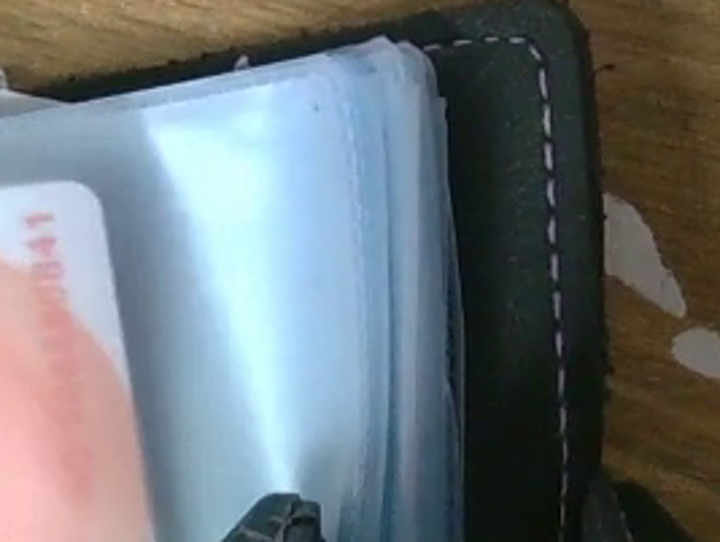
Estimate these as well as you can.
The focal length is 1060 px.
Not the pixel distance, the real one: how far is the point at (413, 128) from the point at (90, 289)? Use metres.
The straight-line distance between the point at (413, 128) and the point at (90, 289) is 0.032 m.
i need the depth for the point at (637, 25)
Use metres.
From the lens, the point at (637, 25) is about 0.092 m away.
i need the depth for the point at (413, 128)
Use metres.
The point at (413, 128) sits 0.085 m from the camera.
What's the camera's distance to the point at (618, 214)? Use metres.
The distance between the camera and the point at (618, 214) comes out to 0.094 m.
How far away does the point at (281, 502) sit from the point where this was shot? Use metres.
The distance from the camera to the point at (281, 502) is 0.091 m.
